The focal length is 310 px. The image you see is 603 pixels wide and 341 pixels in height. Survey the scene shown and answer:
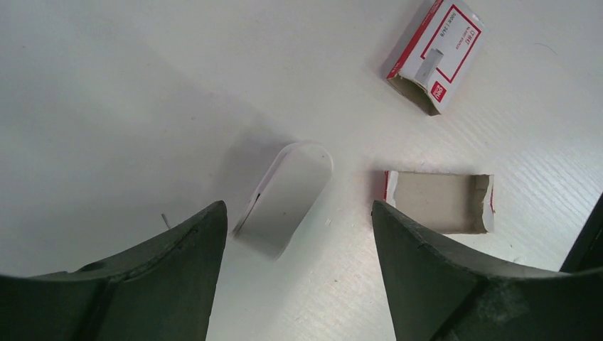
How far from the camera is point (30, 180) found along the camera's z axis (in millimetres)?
153

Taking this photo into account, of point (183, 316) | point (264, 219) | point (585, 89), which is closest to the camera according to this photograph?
point (183, 316)

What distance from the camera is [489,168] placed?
0.680 feet

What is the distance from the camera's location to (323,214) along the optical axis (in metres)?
0.182

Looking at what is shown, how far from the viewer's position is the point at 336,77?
0.187 meters

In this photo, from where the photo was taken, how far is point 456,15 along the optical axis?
19.0 cm

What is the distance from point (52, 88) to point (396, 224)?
0.180 meters

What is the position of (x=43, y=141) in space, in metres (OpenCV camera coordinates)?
(-0.133, -0.016, 0.154)

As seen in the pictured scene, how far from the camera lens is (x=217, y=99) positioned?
17.2 cm

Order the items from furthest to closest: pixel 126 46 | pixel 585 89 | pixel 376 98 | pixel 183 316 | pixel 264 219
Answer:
1. pixel 585 89
2. pixel 376 98
3. pixel 126 46
4. pixel 264 219
5. pixel 183 316

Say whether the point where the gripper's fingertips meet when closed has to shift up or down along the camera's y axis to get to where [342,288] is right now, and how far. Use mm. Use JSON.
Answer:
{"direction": "down", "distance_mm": 52}

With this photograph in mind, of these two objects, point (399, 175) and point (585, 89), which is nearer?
point (399, 175)

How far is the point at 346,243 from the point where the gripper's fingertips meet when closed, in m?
0.051

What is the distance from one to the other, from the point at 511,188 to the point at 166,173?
0.223 meters

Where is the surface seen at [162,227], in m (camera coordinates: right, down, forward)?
(-0.076, 0.029, 0.164)

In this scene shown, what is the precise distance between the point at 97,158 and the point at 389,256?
0.500 feet

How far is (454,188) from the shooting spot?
7.85 inches

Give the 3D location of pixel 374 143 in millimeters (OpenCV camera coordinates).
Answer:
(44, -18, 191)

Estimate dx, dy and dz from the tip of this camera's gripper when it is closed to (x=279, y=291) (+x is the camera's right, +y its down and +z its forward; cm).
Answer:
(-1.2, 5.1, 2.6)

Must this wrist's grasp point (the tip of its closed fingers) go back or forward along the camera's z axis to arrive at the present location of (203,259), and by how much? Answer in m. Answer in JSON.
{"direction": "back", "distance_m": 0.037}

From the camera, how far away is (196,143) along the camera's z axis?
0.169 m

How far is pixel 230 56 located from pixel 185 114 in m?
0.042

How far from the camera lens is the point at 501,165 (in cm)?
20.9

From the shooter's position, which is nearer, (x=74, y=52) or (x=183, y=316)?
(x=183, y=316)

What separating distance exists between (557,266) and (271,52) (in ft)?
0.802

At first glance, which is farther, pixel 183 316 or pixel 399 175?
pixel 399 175

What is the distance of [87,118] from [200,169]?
63mm
